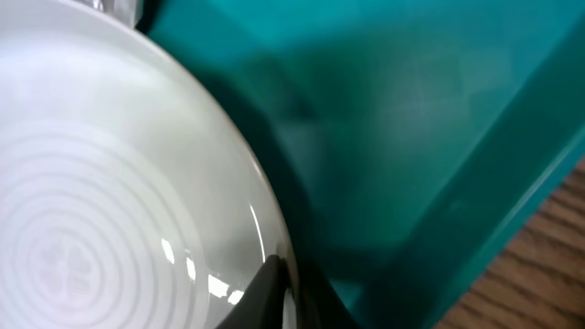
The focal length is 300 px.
**Question:** Is the spot at pixel (92, 287) set back farther from the camera than the spot at pixel (569, 228)?
**Answer:** yes

**Question:** When you look at this picture and think about how far things are from the camera, which would you say is nearer, the spot at pixel (33, 240) or the spot at pixel (494, 46)? Tell me briefly.
**Answer:** The spot at pixel (494, 46) is nearer the lens.

**Question:** please estimate depth for the spot at pixel (329, 255)
Tell me briefly.
**Answer:** 0.102m, roughly.

**Question:** From the camera, how far is the spot at pixel (506, 300)? Tell me briefly.
**Answer:** I'd estimate 0.098m.

**Question:** Would the spot at pixel (28, 41) be more than 0.2m from the camera in this shot?
**Answer:** no

